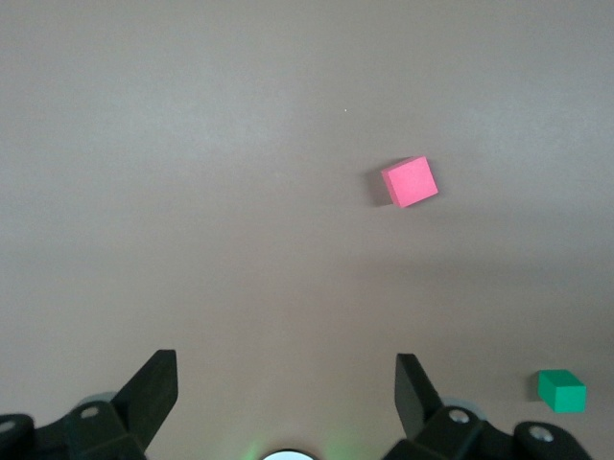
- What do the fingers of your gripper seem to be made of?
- They look like they are made of black plastic, with metal screws or bolts.
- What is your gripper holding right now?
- Your question has a simple answer: my gripper isn't holding anything.
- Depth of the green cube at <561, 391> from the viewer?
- 62.0 cm
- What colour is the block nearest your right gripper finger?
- Green, slightly teal
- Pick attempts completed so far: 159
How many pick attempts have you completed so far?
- I have completed 159 pick attempts so far.
